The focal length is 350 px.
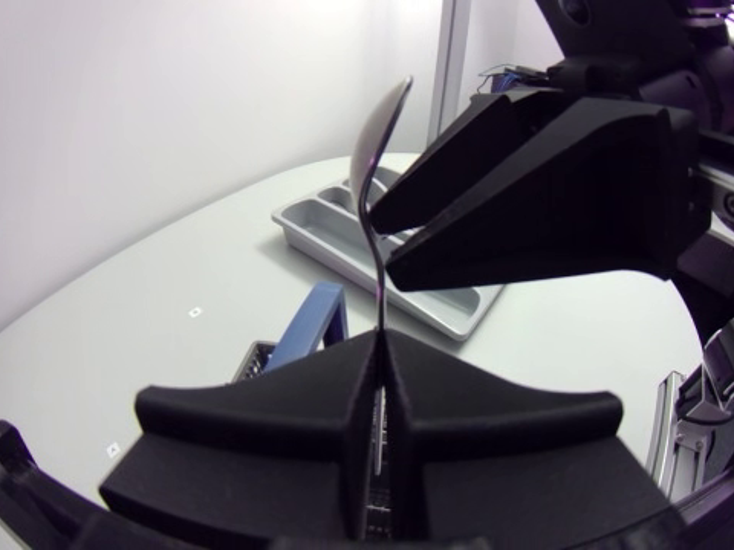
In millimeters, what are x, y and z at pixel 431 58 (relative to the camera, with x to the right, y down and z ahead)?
(232, -784, 1068)

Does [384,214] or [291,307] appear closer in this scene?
[384,214]

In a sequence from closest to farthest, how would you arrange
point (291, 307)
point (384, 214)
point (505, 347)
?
point (384, 214), point (505, 347), point (291, 307)

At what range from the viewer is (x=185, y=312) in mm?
454

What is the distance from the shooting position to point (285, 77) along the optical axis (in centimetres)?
69.4

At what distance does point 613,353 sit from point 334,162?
0.750 meters

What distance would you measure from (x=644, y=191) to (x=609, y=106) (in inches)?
0.94

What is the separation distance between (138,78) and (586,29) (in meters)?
0.661

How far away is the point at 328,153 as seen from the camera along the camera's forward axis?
92.8 cm

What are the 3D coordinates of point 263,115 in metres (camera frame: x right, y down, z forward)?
(-0.240, -0.360, 0.707)

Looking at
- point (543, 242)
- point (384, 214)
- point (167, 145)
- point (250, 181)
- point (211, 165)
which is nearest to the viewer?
point (543, 242)

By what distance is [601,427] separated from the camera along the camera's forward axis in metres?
0.037

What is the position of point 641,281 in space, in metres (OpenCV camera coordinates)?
(0.533, 0.025, 0.522)

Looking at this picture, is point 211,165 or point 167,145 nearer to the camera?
point 167,145

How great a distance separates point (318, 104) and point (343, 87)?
0.095 meters

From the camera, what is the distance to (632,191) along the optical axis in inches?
2.72

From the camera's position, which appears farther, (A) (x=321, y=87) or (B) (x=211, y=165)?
(A) (x=321, y=87)

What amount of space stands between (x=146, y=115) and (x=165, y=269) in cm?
29.1

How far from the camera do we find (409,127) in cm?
117.5

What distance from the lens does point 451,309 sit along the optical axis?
475mm

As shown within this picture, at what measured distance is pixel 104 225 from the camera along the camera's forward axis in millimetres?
520

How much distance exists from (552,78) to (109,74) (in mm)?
648

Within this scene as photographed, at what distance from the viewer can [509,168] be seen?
81mm
